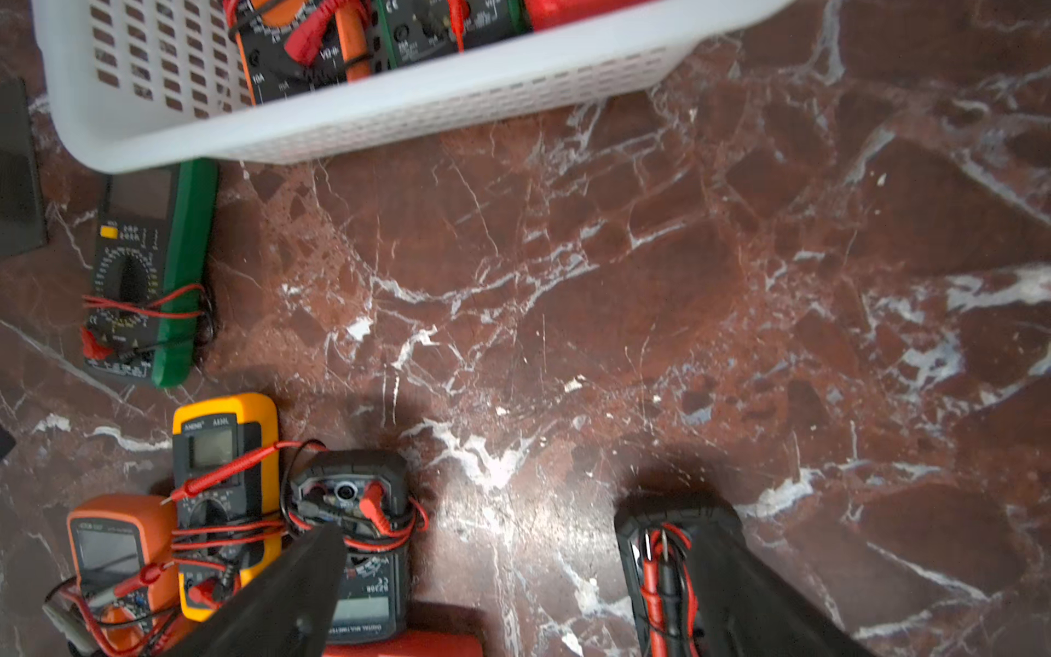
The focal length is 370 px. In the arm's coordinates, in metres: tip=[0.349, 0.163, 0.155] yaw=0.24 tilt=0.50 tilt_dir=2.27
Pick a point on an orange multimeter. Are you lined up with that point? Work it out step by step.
Orange multimeter: pixel (122, 525)
Going straight down, the gripper lands at: (569, 409)
Gap right in the picture ≈ -0.325 m
Gap up in the picture ≈ -0.090 m
Picture right, in the arm's axes = (cos(yaw), sin(yaw)) = (cos(0.24), sin(0.24)) = (0.971, 0.238)
Picture up, in the arm's axes = (-sin(yaw), cos(yaw)) = (-0.238, 0.971)
Move = gap right × picture right + gap up × picture up = -0.325 × (0.971, 0.238) + (-0.090) × (-0.238, 0.971) = (-0.294, -0.165) m
Goal = tip + move = (0.349, 0.163) + (-0.294, -0.165) = (0.055, -0.002) m
Length of the move = √((-0.294)² + (-0.165)²) = 0.337 m
Lined up (within 0.02 m)? 0.337 ≥ 0.02, so no
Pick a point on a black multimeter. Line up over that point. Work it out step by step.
Black multimeter: pixel (330, 484)
Going straight down, the gripper lands at: (569, 409)
Gap right in the picture ≈ -0.139 m
Gap up in the picture ≈ -0.040 m
Picture right, in the arm's axes = (cos(yaw), sin(yaw)) = (cos(0.24), sin(0.24)) = (0.971, 0.238)
Picture up, in the arm's axes = (-sin(yaw), cos(yaw)) = (-0.238, 0.971)
Move = gap right × picture right + gap up × picture up = -0.139 × (0.971, 0.238) + (-0.040) × (-0.238, 0.971) = (-0.125, -0.072) m
Goal = tip + move = (0.349, 0.163) + (-0.125, -0.072) = (0.224, 0.091) m
Length of the move = √((-0.125)² + (-0.072)²) = 0.144 m
Already lined up (within 0.02 m)? 0.144 ≥ 0.02, so no
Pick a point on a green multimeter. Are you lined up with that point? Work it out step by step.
Green multimeter: pixel (159, 203)
Going straight down, the gripper lands at: (569, 409)
Gap right in the picture ≈ -0.302 m
Gap up in the picture ≈ 0.134 m
Picture right, in the arm's axes = (cos(yaw), sin(yaw)) = (cos(0.24), sin(0.24)) = (0.971, 0.238)
Picture up, in the arm's axes = (-sin(yaw), cos(yaw)) = (-0.238, 0.971)
Move = gap right × picture right + gap up × picture up = -0.302 × (0.971, 0.238) + 0.134 × (-0.238, 0.971) = (-0.325, 0.058) m
Goal = tip + move = (0.349, 0.163) + (-0.325, 0.058) = (0.024, 0.221) m
Length of the move = √((-0.325)² + 0.058²) = 0.330 m
Lined up (within 0.02 m)? 0.330 ≥ 0.02, so no
